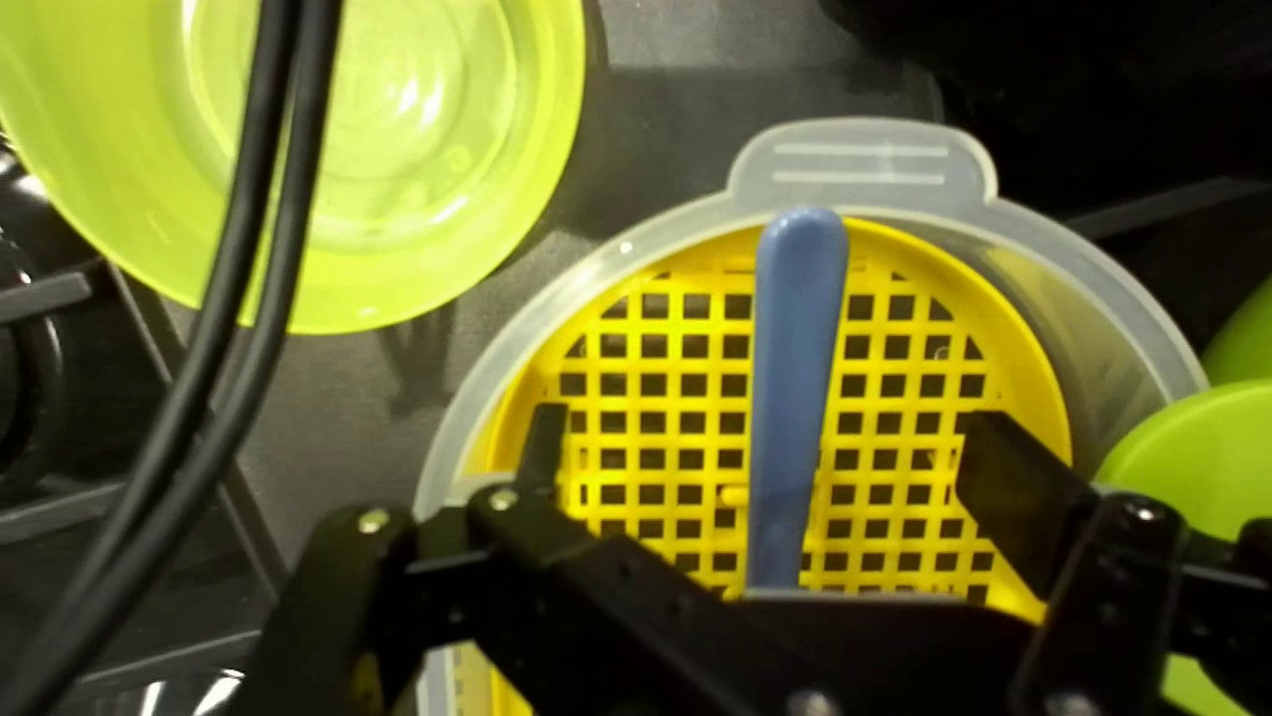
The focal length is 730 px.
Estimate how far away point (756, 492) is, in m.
0.174
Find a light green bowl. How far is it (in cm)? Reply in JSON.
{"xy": [427, 268], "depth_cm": 18.3}
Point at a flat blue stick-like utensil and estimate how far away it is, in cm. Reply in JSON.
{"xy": [800, 349], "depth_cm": 15.0}
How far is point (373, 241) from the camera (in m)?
0.200
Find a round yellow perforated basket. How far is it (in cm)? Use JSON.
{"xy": [656, 398], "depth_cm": 20.0}
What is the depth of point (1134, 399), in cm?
15.6
